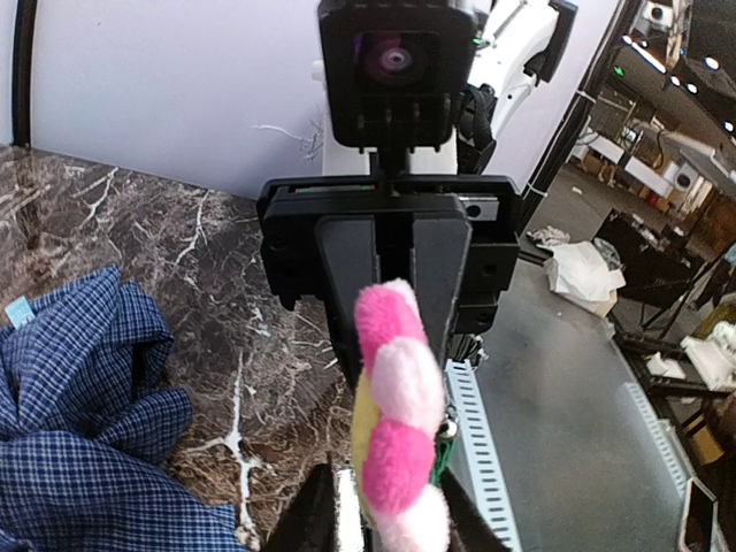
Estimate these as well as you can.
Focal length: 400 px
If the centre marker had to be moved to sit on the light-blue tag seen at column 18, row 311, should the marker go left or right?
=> Left.
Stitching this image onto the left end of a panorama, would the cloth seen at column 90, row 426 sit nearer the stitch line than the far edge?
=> No.
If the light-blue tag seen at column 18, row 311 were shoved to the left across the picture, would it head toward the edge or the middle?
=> The edge.
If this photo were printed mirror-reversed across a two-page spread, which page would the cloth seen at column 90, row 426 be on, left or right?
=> Right.
